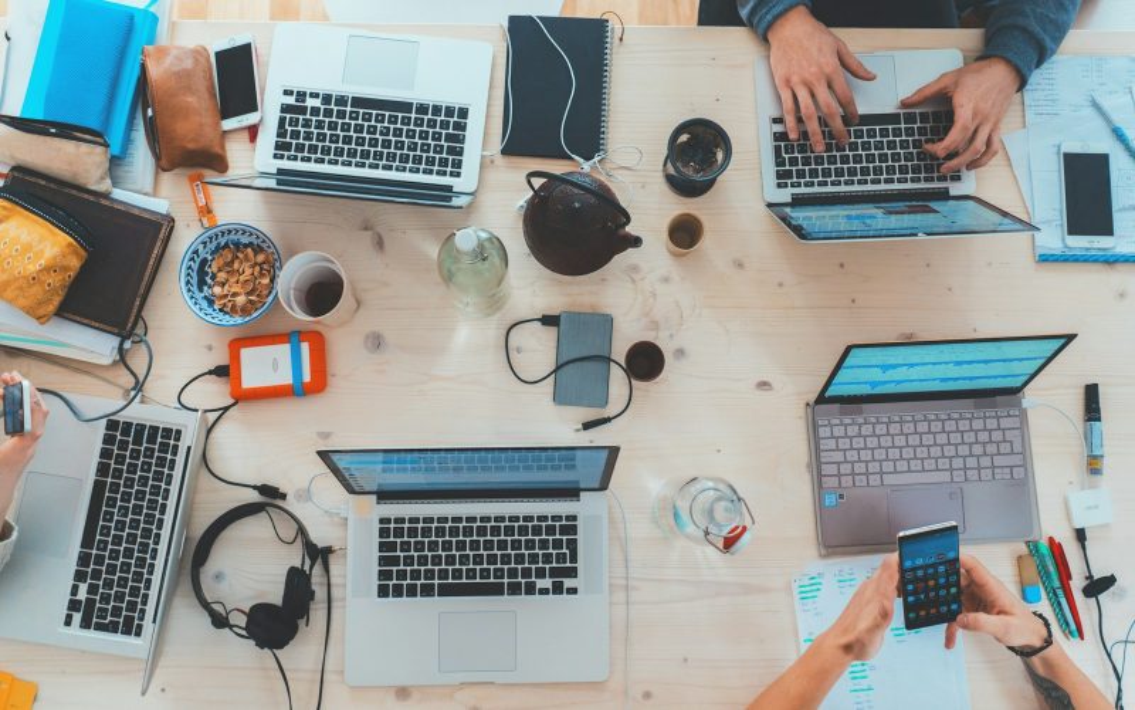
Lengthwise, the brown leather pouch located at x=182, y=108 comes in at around 17.3 centimeters.
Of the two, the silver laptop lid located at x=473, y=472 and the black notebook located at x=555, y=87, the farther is the black notebook.
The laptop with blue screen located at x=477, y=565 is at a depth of 113.5 centimeters.
